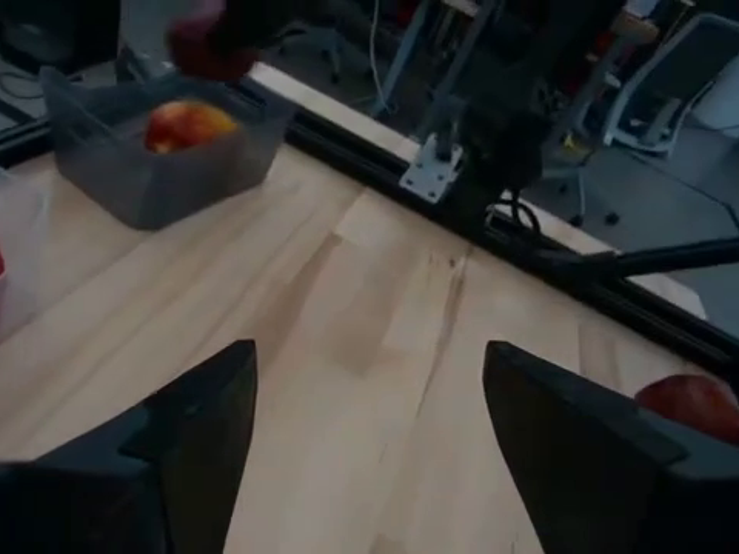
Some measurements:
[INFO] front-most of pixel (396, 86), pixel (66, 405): pixel (66, 405)
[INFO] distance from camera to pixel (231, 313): 375 mm
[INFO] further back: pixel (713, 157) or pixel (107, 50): pixel (713, 157)
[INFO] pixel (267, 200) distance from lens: 498 mm
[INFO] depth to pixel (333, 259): 471 mm
